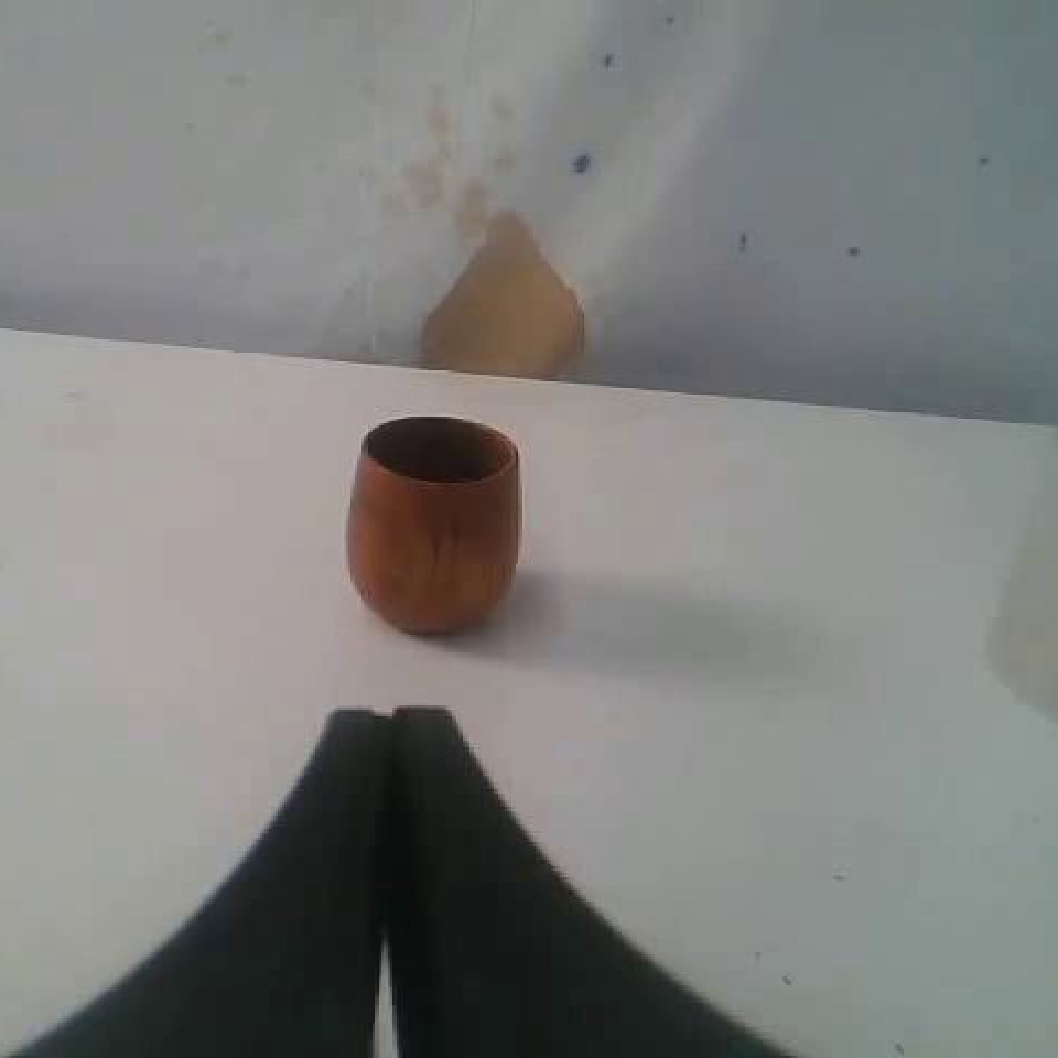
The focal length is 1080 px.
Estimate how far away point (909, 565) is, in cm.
53.7
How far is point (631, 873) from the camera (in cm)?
34.9
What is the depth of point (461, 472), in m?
0.468
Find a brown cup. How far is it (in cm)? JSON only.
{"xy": [435, 497], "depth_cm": 42.0}
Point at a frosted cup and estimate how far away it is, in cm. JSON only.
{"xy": [1039, 618], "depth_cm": 43.6}
